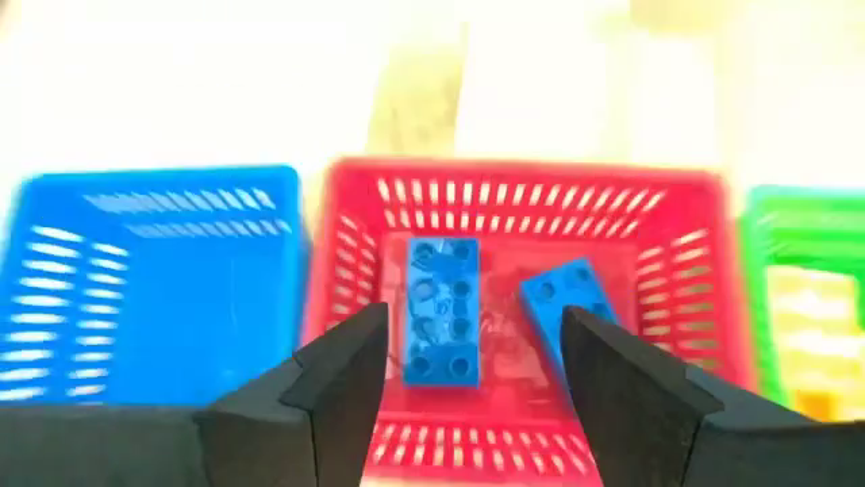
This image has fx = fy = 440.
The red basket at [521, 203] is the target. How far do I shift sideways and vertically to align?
Right by 25mm; up by 10mm.
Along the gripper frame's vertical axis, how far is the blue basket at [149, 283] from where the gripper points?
Down by 36mm.
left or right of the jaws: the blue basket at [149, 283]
Left.
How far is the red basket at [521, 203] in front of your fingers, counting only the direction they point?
84mm.
